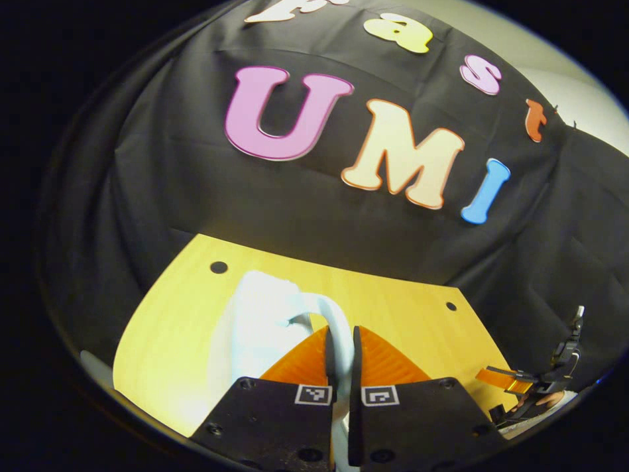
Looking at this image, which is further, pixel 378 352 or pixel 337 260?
pixel 337 260

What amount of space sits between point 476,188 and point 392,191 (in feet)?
1.092

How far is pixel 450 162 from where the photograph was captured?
522 millimetres

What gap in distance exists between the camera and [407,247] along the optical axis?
71.1 centimetres

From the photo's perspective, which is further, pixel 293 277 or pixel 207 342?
pixel 293 277

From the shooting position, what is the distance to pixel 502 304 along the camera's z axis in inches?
28.33

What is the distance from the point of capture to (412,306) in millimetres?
616

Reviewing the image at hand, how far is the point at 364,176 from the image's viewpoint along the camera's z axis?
56.4 cm

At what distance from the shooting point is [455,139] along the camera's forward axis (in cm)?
47.6

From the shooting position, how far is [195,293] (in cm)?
46.7

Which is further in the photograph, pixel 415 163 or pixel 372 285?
pixel 372 285

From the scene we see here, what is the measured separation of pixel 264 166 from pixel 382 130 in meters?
0.338

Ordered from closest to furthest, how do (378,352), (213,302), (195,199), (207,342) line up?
(378,352) → (207,342) → (213,302) → (195,199)

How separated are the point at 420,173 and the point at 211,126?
63.3cm

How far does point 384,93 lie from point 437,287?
82.5 cm

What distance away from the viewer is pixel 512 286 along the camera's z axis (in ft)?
2.261

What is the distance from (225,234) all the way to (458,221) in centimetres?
82.9

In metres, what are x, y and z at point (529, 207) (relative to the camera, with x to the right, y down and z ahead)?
(0.971, -0.157, 0.583)

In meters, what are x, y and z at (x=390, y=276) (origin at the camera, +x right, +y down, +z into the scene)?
(0.301, 0.184, 0.792)

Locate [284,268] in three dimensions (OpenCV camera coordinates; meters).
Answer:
(-0.098, 0.116, 0.657)

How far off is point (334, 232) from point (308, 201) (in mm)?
142

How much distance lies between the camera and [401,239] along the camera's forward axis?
2.265ft

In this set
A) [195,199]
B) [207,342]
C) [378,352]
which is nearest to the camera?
[378,352]
